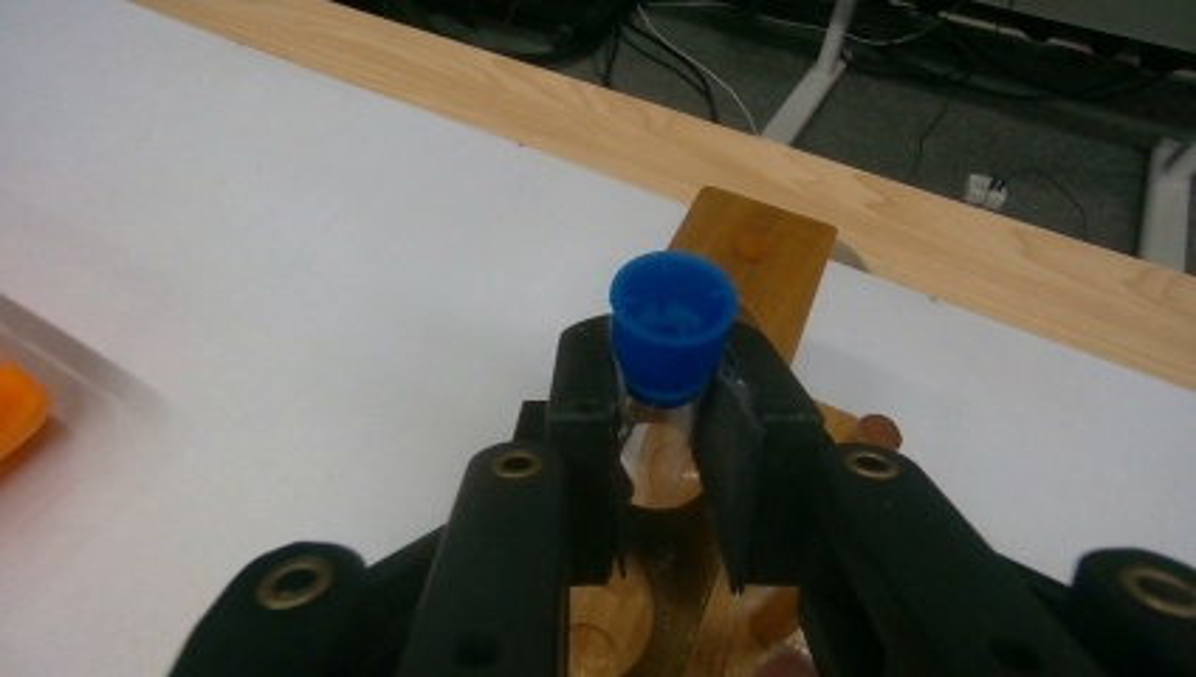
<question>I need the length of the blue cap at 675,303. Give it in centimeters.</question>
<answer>1.9 centimeters</answer>
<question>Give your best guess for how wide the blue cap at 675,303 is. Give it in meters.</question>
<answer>0.013 meters</answer>
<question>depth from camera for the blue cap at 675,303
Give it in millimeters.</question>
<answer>73 millimeters</answer>
